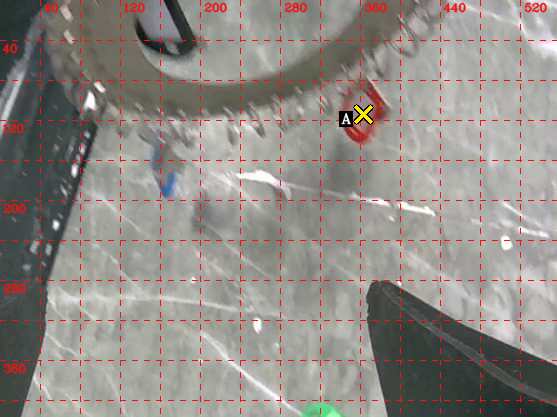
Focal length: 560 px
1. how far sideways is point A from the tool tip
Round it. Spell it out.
nine centimetres to the right
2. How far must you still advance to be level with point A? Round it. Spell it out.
nineteen centimetres
